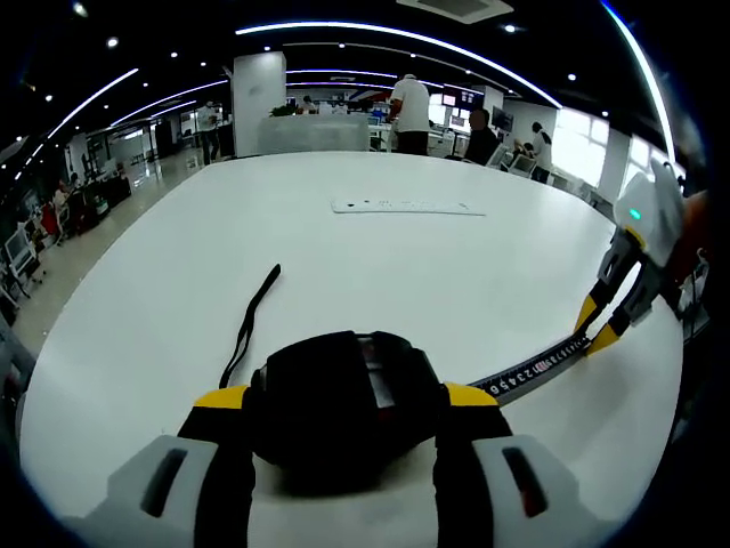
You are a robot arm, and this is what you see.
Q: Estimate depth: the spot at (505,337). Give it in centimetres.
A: 18.7
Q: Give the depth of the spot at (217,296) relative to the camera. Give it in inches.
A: 8.3
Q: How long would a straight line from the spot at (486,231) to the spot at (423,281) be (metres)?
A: 0.208
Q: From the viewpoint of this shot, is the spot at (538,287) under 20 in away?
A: Yes
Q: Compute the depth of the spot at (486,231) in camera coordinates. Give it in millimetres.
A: 359
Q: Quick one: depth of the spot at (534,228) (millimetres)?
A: 408
